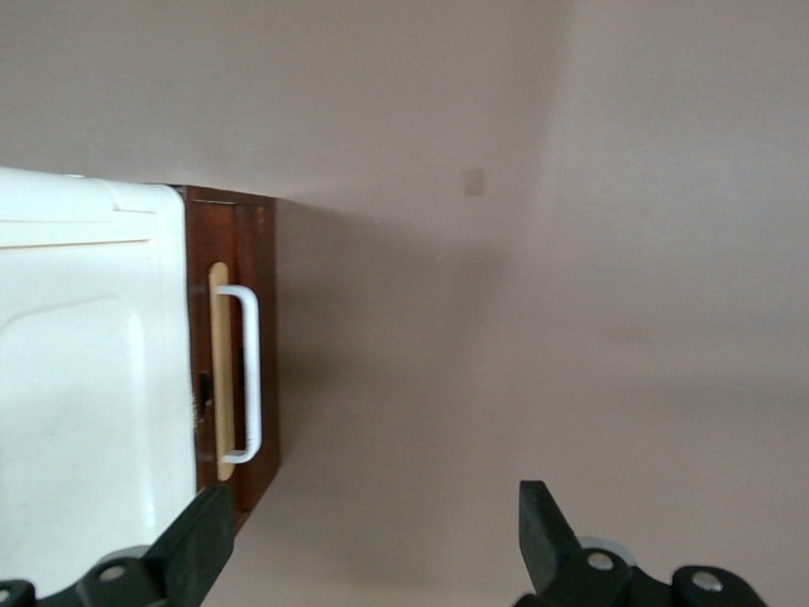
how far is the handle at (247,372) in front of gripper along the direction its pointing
27.9 centimetres.
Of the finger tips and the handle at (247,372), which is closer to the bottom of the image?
The finger tips.
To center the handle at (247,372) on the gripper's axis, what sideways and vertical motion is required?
13.3 centimetres to the left / 5.1 centimetres down.
